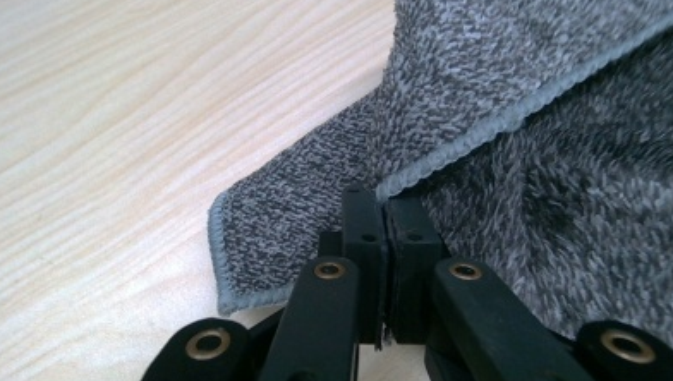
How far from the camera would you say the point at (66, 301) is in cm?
Approximately 14.2 centimeters.
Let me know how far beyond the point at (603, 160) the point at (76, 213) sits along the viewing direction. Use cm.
3.5 centimeters more distance.
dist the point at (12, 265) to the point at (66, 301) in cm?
3.2 centimeters or so.
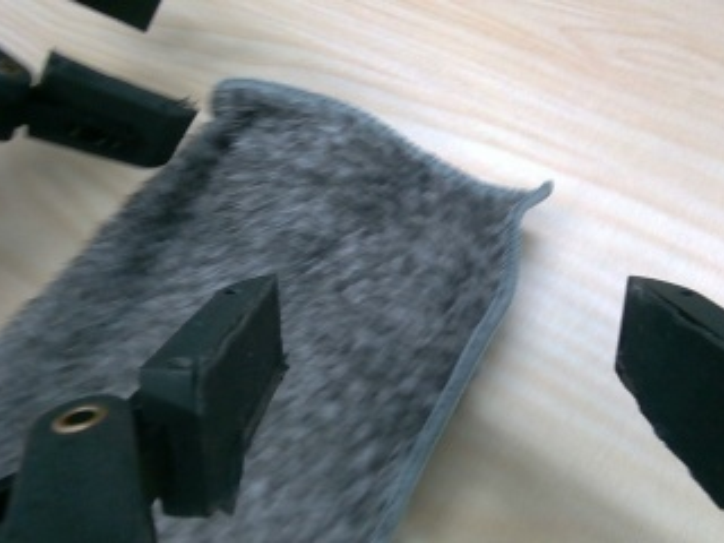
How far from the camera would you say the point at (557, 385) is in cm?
Approximately 14.4 centimeters.
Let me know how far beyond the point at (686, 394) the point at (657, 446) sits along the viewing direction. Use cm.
5.8 centimeters more distance.
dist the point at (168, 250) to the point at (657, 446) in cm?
17.5 centimeters or so.
